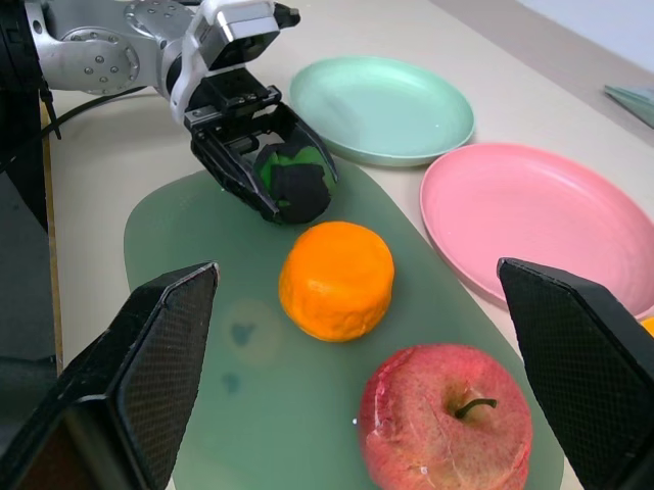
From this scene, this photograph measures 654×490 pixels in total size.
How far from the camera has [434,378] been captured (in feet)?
0.596

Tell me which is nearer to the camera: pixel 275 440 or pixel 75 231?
pixel 275 440

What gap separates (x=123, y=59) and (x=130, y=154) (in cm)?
9.1

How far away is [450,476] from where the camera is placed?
16.3 centimetres

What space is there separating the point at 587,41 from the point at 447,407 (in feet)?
2.271

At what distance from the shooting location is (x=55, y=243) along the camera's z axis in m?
0.291

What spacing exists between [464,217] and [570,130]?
0.228 meters

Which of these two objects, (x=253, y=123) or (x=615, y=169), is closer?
(x=253, y=123)

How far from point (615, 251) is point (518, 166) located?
0.114 meters

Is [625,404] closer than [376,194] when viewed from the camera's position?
Yes

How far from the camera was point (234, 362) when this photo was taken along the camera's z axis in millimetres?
244

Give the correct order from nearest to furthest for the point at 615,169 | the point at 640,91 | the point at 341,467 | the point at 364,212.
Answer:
the point at 341,467 → the point at 364,212 → the point at 615,169 → the point at 640,91

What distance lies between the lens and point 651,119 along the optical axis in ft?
1.564

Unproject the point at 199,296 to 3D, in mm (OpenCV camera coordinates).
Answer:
(-26, 12, 88)

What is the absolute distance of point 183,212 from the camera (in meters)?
0.312

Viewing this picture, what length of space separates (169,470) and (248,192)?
0.705 feet

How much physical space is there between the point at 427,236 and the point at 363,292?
0.117m

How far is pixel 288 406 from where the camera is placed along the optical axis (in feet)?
0.756

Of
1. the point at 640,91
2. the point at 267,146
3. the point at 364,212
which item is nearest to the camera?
the point at 267,146

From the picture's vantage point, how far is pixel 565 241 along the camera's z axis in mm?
332

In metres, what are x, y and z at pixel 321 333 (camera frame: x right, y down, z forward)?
(0.000, 0.052, 0.235)

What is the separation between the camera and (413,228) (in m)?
0.328

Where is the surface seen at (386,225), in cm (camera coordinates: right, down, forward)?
(5.3, -1.5, 32.7)
